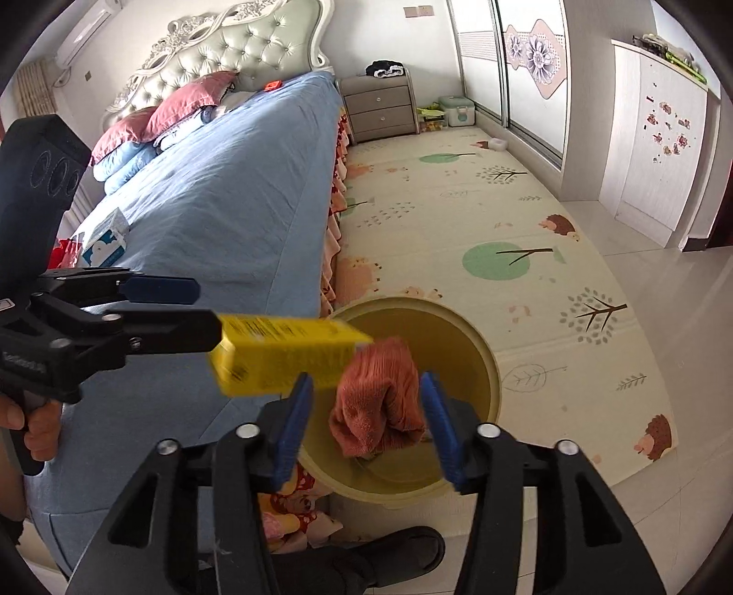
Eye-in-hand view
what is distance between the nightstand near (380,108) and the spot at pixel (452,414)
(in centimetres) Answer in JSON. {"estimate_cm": 176.1}
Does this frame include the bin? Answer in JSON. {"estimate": true}
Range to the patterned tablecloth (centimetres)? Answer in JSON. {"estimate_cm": null}
